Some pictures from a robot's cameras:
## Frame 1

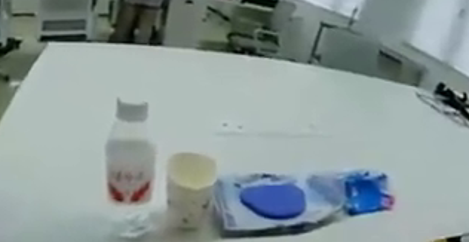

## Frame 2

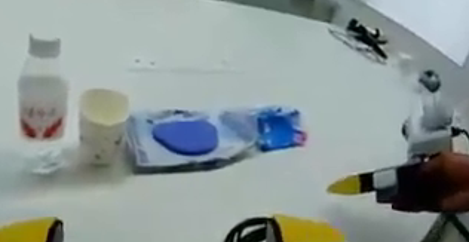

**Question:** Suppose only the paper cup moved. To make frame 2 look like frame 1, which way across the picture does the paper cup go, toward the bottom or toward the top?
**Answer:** toward the bottom

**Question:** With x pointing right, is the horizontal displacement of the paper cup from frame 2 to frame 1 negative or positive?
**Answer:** positive

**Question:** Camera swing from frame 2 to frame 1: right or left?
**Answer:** left

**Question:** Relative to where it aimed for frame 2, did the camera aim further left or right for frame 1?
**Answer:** left

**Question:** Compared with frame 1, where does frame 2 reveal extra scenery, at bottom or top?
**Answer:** bottom

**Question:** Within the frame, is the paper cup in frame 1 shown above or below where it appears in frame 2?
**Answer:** below

